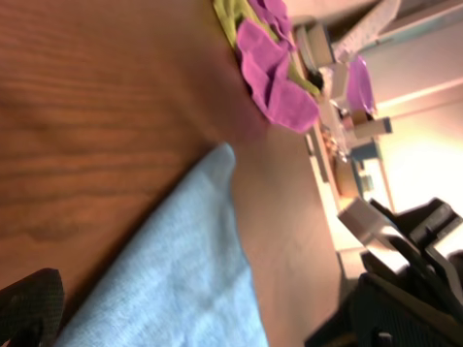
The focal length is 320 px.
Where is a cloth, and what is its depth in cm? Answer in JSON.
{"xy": [285, 103], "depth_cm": 58.4}
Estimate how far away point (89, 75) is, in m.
0.217
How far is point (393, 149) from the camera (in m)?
3.061
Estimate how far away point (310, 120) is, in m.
0.601
